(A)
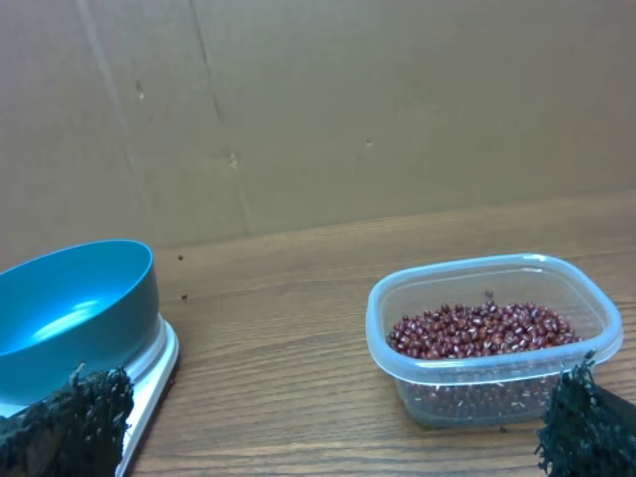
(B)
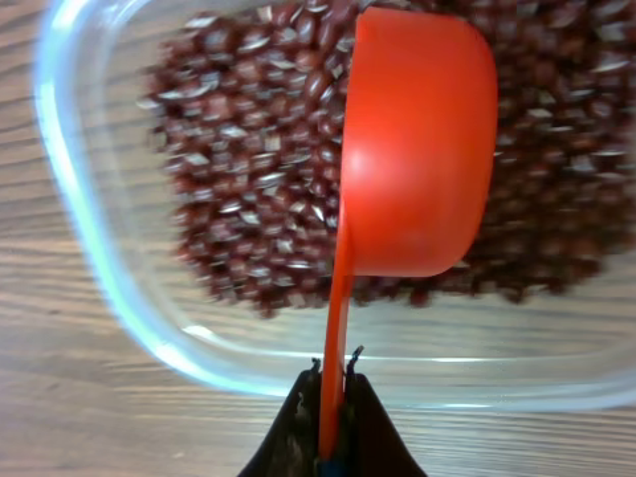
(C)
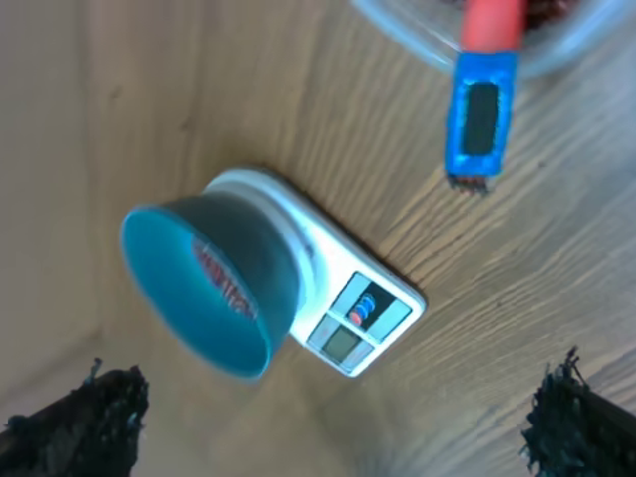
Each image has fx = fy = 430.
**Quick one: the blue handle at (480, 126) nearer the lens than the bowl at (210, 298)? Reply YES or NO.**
YES

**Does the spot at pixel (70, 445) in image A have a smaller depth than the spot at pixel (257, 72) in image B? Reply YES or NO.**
YES

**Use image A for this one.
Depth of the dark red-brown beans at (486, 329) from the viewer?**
306 mm

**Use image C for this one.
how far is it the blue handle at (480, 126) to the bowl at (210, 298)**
345 mm

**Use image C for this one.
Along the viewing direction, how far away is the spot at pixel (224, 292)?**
433 mm

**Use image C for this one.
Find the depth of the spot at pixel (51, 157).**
546 mm

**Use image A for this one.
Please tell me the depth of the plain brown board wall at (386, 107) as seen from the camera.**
564 mm

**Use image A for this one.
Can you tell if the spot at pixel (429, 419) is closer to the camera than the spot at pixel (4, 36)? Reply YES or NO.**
YES

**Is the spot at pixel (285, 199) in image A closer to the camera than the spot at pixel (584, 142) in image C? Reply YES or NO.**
NO

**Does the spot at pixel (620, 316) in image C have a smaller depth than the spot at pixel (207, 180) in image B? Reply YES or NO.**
NO

